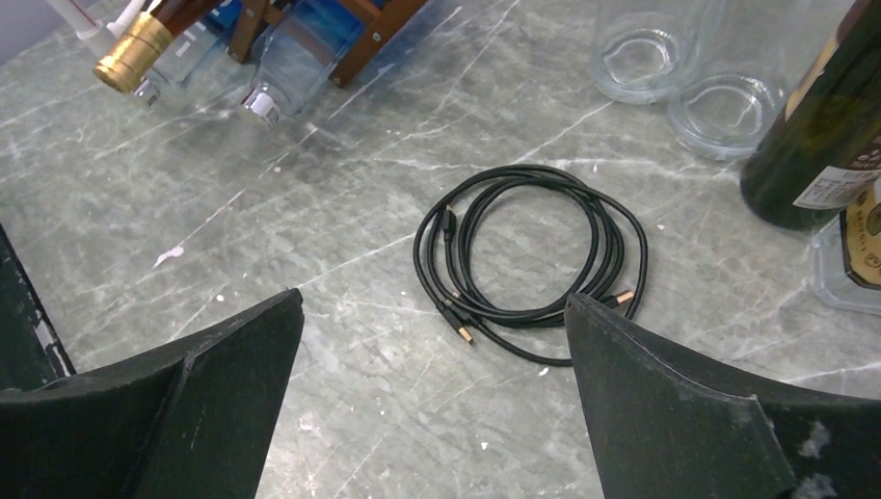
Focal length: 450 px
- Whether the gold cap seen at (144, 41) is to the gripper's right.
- No
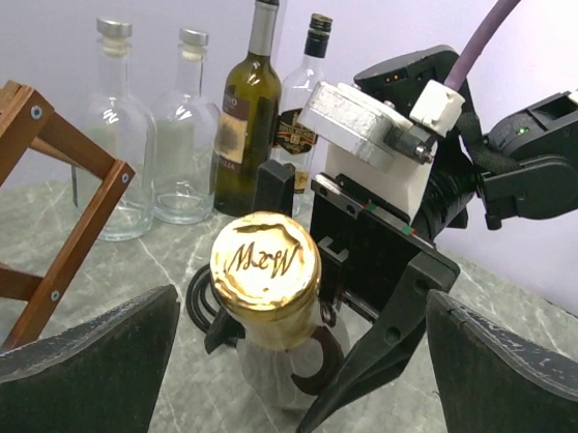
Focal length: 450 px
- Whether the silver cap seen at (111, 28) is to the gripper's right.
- No
